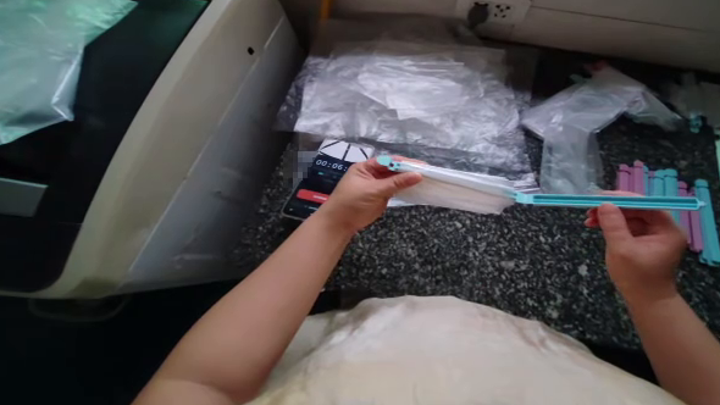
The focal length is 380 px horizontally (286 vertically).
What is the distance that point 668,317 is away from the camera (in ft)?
1.006

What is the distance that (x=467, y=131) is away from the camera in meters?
0.561

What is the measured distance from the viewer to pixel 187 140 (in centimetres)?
49.7

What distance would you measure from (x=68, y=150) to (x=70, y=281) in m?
0.176

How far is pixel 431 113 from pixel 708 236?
0.445 metres

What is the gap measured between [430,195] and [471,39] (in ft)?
1.450

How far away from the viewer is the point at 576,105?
54.6 cm

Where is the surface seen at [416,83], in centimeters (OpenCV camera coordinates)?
(8.6, -24.5, 55.9)

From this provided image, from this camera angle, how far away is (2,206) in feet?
1.531

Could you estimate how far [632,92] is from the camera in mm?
530

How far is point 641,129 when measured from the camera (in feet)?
1.845

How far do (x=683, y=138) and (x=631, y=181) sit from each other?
0.527ft

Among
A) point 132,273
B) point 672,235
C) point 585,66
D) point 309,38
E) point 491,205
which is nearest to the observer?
point 672,235

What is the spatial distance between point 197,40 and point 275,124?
203 mm

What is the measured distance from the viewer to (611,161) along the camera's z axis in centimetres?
55.4

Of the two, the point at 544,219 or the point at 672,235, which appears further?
the point at 544,219

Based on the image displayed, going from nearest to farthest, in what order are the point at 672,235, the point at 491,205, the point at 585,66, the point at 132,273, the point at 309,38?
the point at 672,235 → the point at 491,205 → the point at 132,273 → the point at 585,66 → the point at 309,38

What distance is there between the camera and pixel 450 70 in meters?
0.555

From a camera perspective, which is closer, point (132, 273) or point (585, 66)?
point (132, 273)

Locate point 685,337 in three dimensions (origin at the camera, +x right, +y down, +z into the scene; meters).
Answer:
(0.251, 0.137, 0.305)

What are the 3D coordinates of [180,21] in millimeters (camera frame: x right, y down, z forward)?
(-219, -291, 446)

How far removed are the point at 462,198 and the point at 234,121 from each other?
38.4 centimetres
